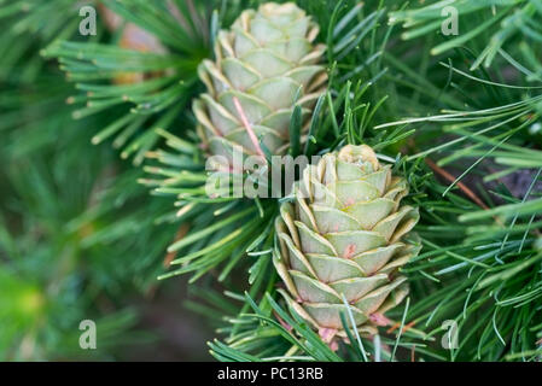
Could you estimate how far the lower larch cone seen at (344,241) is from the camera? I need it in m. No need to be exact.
0.15
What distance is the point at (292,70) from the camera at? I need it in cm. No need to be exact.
16
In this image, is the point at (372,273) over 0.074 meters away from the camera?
yes
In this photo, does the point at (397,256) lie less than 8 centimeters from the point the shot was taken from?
no
